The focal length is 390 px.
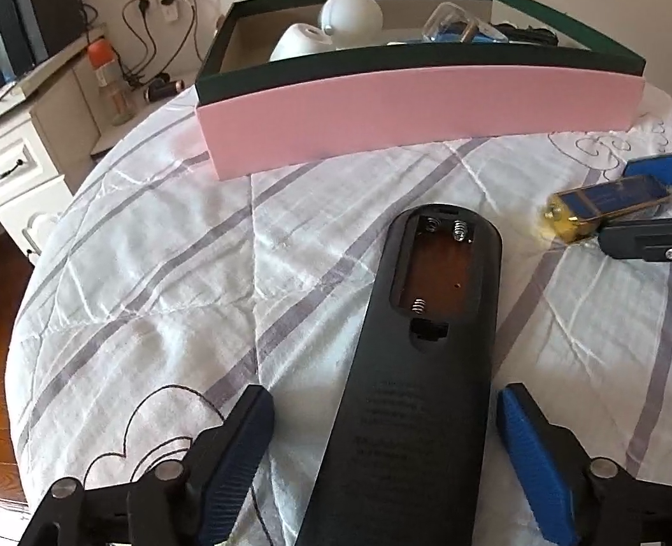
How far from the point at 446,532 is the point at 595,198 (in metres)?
0.152

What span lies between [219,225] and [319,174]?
0.181 ft

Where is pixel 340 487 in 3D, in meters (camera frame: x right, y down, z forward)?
(0.000, 0.053, 0.087)

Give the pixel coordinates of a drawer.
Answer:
(2, 168)

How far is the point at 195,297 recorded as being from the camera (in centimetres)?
14.6

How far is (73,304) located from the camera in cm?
15.1

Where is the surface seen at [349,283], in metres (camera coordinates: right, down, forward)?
(0.005, 0.004, 0.144)

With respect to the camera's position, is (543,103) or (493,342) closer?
(493,342)

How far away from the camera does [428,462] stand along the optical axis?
0.088 metres

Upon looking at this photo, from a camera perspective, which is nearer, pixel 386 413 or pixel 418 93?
pixel 386 413

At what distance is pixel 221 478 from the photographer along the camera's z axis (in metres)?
0.074

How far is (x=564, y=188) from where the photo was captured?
0.558 ft

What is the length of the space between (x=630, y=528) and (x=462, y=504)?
0.147ft

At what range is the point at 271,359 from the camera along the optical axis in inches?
4.95

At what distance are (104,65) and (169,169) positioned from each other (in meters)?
0.925

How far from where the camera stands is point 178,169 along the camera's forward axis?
0.209 metres

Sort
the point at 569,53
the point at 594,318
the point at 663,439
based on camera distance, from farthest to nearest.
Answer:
the point at 569,53
the point at 594,318
the point at 663,439

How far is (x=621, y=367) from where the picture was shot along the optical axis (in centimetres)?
10.7
